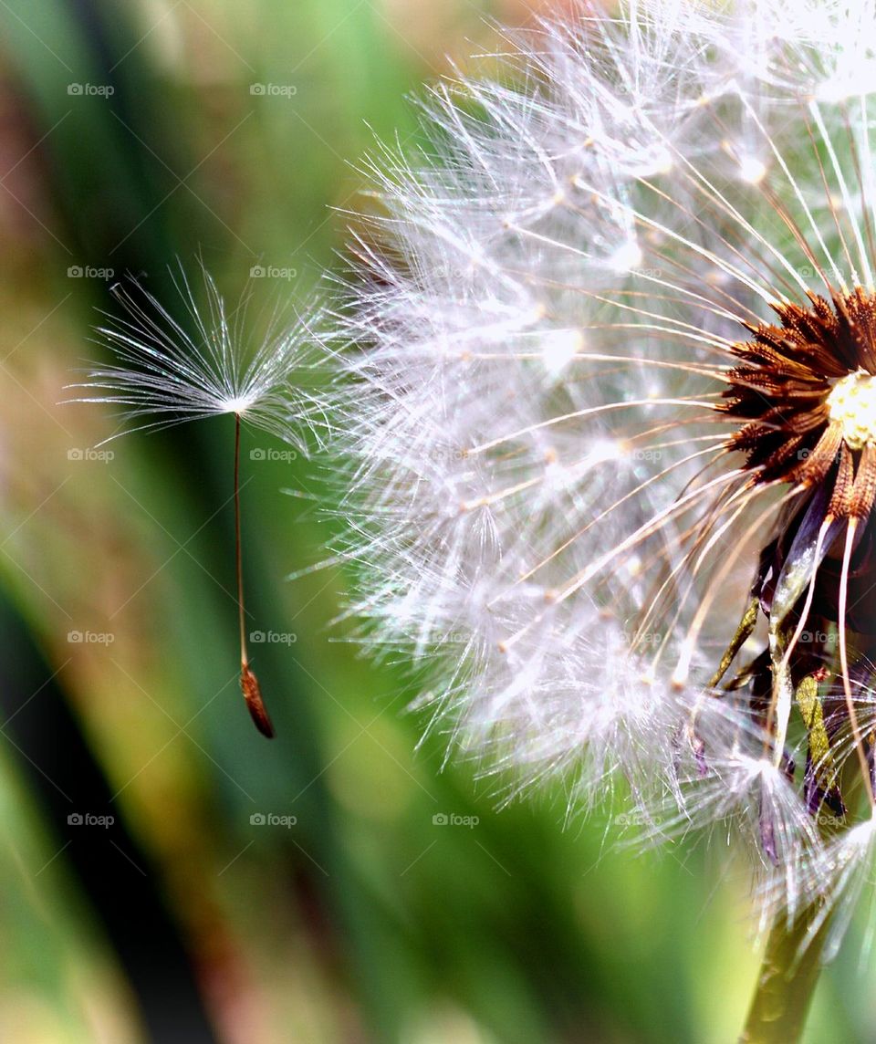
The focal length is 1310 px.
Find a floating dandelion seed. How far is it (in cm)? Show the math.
Location: (200, 391)
Edges: (172, 276), (272, 736)
Span in pixels = sqrt((272 - 172)^2 + (736 - 276)^2) = 471 px
Real span ≈ 1.7 cm
Distance from the camera = focal length * real span / span in pixels = 1310 * 1.7 / 471 = 4.7 cm
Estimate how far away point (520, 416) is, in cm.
4.2
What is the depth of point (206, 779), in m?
0.052
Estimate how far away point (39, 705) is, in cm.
5.3
